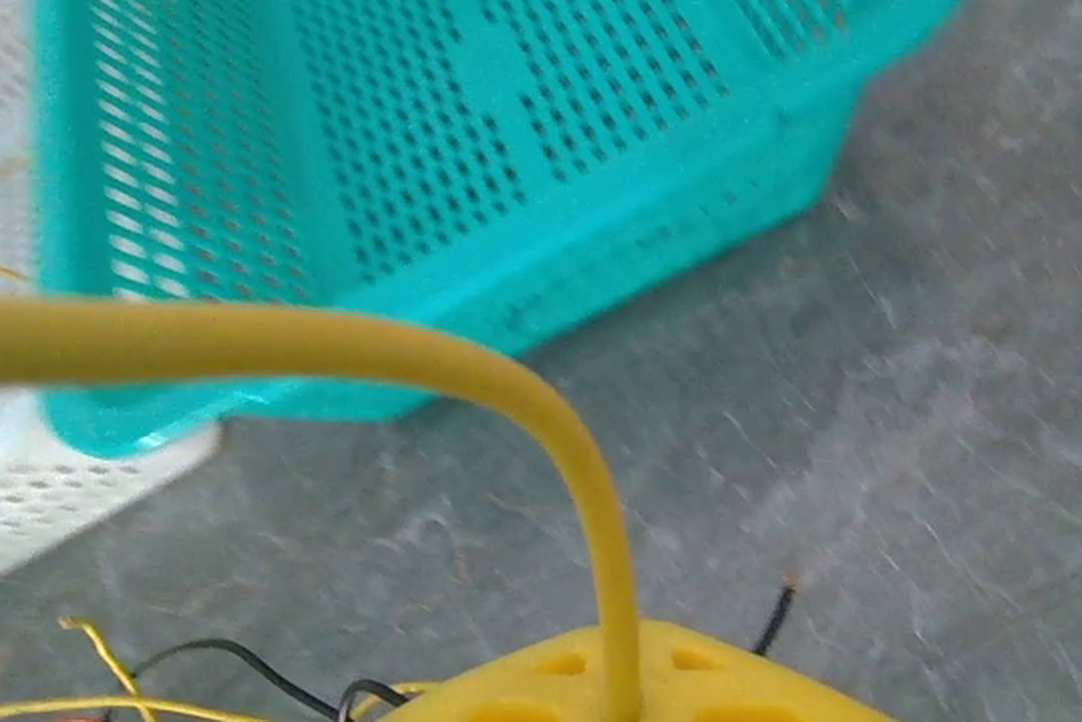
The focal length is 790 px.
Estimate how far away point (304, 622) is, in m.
0.286
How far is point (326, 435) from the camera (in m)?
0.312
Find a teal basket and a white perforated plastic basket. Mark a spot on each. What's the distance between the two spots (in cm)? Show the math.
Teal basket: at (517, 105), depth ≈ 33.4 cm
White perforated plastic basket: at (49, 491), depth ≈ 27.4 cm
Difference across the image ≈ 22.0 cm
Depth difference = 33.4 - 27.4 = 6.0 cm
Distance = √(difference across the image² + depth difference²) = √(22.0² + 6.0²) = 22.8 cm
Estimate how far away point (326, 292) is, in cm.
32.0
